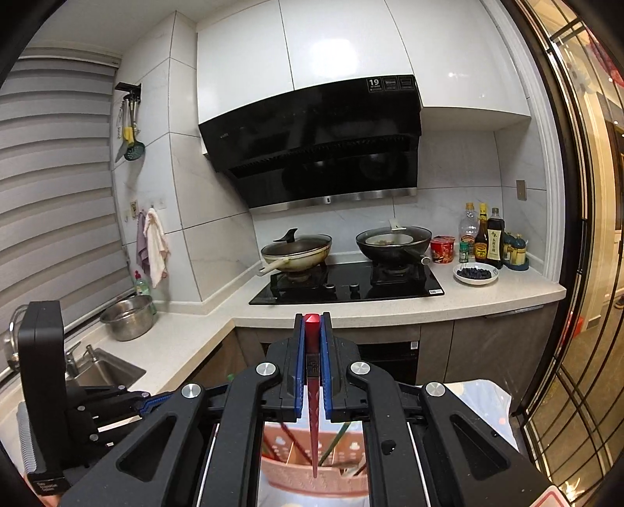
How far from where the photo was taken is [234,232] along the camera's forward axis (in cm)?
118.1

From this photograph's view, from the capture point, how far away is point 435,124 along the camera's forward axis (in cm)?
88.2

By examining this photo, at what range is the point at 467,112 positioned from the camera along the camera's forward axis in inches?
26.27

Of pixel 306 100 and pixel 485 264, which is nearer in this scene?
pixel 306 100

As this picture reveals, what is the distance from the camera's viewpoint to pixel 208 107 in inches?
32.56

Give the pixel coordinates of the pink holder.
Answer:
(308, 475)

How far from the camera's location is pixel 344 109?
74.4 centimetres

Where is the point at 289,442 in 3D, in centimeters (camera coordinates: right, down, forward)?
(-3.7, 28.3, 30.1)

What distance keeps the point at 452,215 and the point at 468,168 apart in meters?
0.279

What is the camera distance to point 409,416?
0.212ft

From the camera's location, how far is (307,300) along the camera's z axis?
91.1cm

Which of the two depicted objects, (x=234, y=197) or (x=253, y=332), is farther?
(x=234, y=197)

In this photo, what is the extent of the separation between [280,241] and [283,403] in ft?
3.471

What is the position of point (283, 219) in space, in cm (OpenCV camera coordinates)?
(-16.6, -23.7, 132.6)

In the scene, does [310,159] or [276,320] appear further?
[310,159]

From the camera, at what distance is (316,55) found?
67.6 centimetres

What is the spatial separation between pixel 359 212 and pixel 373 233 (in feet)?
0.863

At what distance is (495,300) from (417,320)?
0.292 meters
